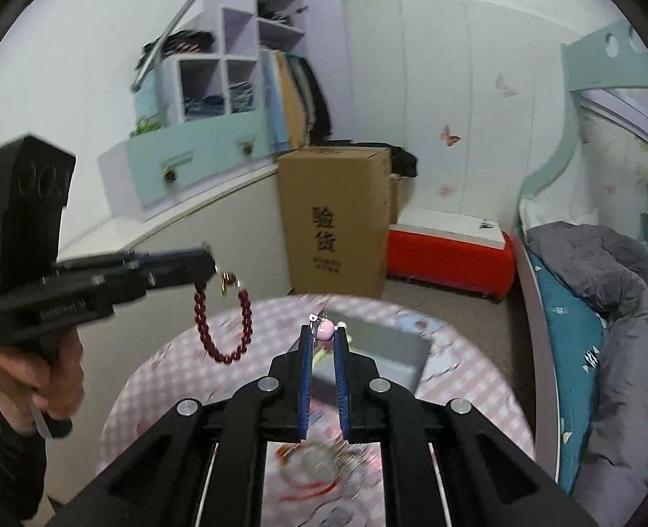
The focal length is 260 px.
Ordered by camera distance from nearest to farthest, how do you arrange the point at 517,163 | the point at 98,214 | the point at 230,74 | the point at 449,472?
the point at 449,472 < the point at 98,214 < the point at 230,74 < the point at 517,163

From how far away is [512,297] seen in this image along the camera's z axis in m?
1.351

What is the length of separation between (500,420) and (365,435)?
0.952ft

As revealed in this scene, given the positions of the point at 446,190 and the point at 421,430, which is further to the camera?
the point at 446,190

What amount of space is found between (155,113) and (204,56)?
301 mm

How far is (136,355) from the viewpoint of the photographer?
0.663 metres

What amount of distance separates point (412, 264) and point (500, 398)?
4.106 feet

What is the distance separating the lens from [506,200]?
1313mm

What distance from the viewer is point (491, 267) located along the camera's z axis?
48.38 inches

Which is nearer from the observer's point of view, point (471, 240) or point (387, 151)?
point (387, 151)

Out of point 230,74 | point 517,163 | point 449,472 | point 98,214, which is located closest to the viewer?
point 449,472

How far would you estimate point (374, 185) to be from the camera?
0.997m

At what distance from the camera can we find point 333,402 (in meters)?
0.270

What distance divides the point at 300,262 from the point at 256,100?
0.866m

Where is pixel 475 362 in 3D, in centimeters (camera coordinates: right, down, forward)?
(20.7, 13.3, 29.8)

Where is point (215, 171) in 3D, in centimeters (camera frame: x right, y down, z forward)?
(-43.7, -37.6, 95.7)

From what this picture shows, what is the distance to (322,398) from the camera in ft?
0.904

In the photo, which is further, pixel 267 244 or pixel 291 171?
pixel 267 244

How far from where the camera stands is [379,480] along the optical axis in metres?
0.195

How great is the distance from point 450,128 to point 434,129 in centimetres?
9.5

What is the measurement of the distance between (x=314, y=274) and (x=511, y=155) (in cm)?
135.8

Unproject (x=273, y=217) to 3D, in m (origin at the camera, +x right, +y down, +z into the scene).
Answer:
(-0.236, -0.213, 1.201)

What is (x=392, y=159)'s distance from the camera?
4.120 feet
